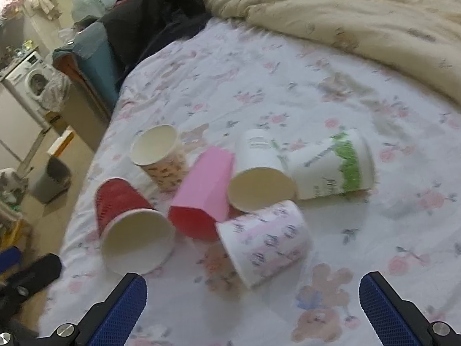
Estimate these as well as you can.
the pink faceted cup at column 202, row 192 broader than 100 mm no
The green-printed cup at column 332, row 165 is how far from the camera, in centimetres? 24.4 cm
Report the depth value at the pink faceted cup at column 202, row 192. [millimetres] 263 mm
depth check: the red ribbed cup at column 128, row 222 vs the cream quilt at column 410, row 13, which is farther the cream quilt
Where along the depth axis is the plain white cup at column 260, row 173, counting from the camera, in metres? 0.258 m
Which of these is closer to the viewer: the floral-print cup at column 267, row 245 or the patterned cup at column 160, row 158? the floral-print cup
